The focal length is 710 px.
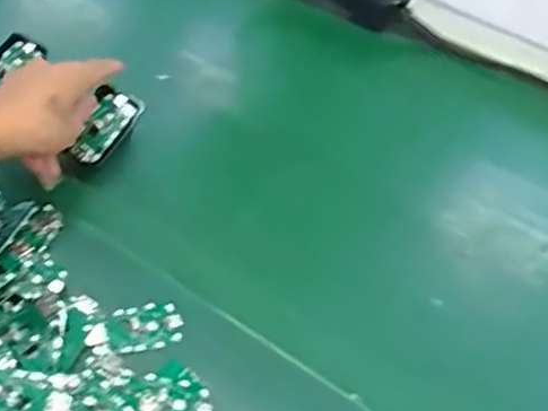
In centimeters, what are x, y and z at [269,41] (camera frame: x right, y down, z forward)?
(-0.7, -17.9, 77.5)

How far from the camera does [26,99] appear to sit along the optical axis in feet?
1.465

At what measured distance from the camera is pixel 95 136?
0.547 m

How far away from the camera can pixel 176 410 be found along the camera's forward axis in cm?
45.5

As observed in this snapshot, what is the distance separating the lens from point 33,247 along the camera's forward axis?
47.9 cm

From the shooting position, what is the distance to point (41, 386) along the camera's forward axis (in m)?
0.422

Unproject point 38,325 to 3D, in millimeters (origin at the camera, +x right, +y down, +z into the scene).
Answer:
(-153, 79, 449)

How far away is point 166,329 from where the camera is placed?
19.13 inches

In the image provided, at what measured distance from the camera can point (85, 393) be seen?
43.0 cm

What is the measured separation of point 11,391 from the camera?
0.415 meters

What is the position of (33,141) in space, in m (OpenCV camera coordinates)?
(-0.163, -0.042, 0.458)

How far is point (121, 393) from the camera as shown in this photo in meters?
0.437
